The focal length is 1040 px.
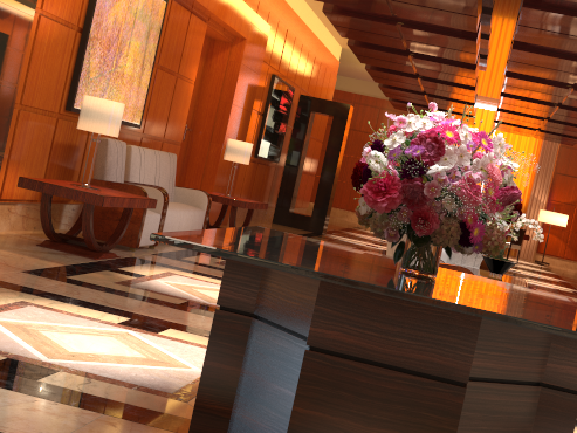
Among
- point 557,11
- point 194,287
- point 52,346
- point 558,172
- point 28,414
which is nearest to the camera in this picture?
point 28,414

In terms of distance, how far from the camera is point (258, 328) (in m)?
3.68

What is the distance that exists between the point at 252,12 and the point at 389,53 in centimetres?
311

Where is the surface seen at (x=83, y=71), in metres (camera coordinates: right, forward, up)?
(-1.88, 9.62, 1.33)

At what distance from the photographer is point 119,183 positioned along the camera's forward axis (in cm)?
948

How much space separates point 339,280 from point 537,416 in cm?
96

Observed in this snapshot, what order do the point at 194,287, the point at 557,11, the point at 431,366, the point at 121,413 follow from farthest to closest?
the point at 557,11, the point at 194,287, the point at 121,413, the point at 431,366

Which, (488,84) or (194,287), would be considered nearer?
(194,287)

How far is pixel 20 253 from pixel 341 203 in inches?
928

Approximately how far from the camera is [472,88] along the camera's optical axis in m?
19.6

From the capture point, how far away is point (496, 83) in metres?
24.7

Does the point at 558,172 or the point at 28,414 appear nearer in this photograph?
the point at 28,414

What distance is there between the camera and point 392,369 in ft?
10.6

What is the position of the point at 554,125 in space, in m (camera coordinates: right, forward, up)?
(5.90, 22.72, 2.01)

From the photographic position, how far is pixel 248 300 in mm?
3721

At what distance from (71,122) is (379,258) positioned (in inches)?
235

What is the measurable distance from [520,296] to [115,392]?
1.66m

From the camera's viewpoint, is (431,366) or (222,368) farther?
(222,368)

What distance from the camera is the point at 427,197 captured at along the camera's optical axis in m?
3.63

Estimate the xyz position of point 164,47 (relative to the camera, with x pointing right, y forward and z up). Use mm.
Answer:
(-1406, 11841, 1924)

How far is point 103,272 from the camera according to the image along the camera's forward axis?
7.77m

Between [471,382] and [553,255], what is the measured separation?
27.6 meters

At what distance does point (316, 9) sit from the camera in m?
19.9
